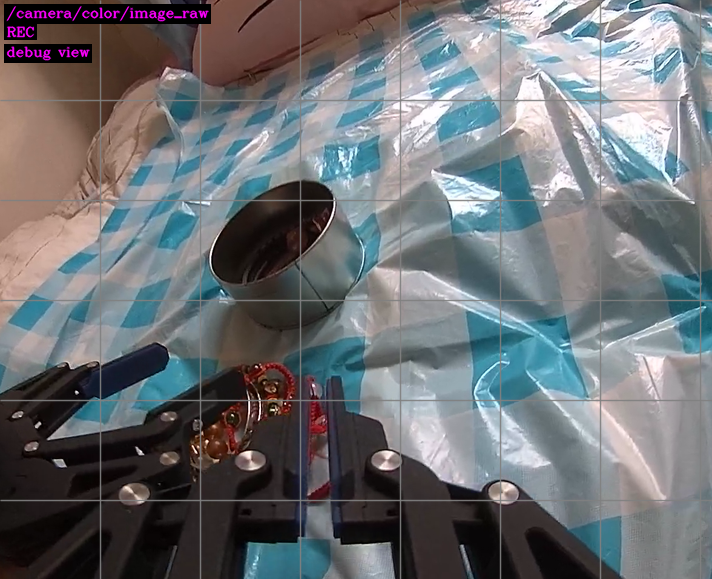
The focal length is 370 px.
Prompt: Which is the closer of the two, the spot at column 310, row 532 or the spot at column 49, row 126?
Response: spot at column 310, row 532

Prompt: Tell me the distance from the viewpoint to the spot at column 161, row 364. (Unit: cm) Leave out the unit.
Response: 20.2

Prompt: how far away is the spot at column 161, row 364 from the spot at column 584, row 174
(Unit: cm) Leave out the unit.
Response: 27.7

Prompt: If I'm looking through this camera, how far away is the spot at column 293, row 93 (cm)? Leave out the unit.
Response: 61.3

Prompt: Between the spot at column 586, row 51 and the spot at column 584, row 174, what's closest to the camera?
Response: spot at column 584, row 174

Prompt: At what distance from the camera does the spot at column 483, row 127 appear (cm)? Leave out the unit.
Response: 25.5

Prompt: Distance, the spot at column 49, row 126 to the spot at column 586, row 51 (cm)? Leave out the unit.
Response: 113.5

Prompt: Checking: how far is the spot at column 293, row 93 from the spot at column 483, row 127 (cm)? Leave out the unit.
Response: 47.6

